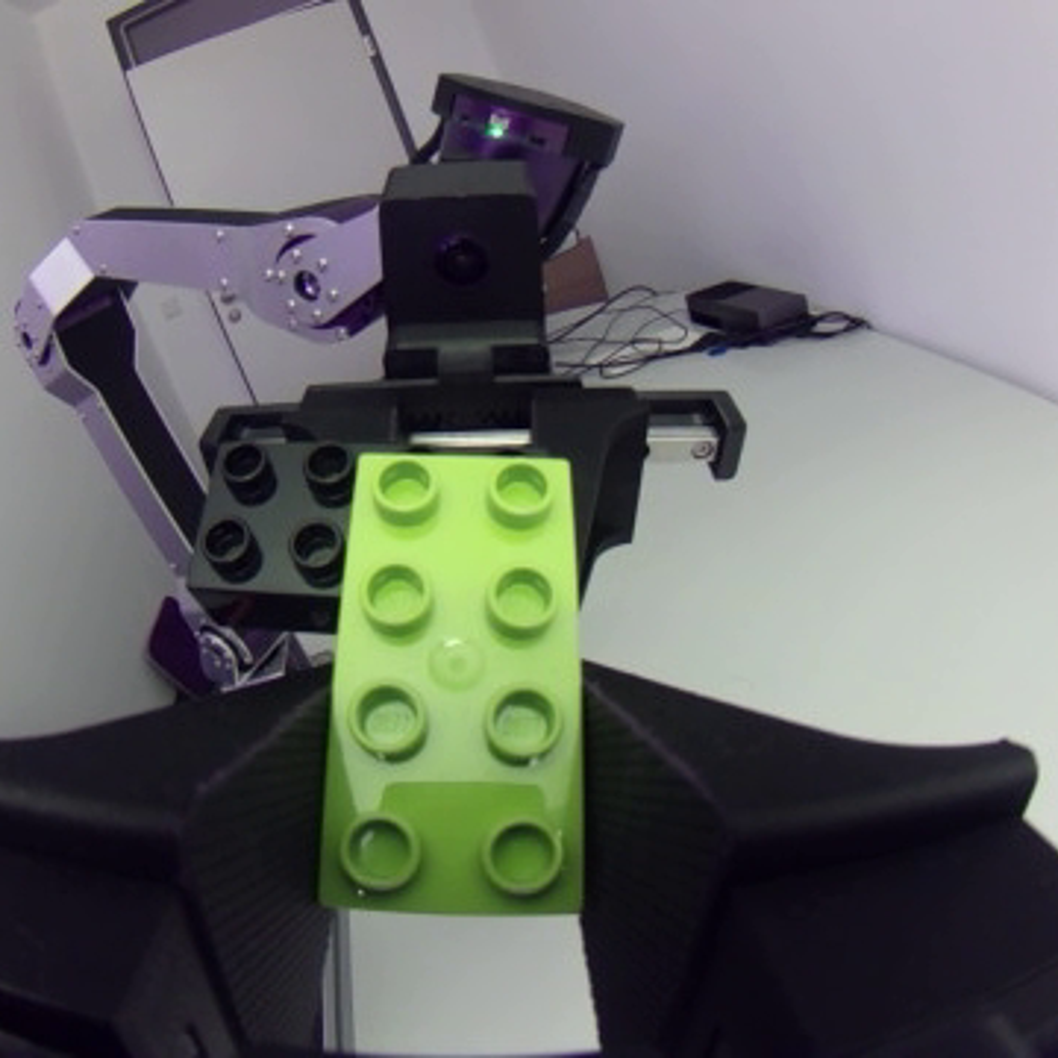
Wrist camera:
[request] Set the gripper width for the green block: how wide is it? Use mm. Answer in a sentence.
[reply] To fit around the green block, the fingers should spread 34 millimeters.
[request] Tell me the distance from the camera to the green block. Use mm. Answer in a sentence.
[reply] The distance from the camera to the green block comes out to 87 millimeters.
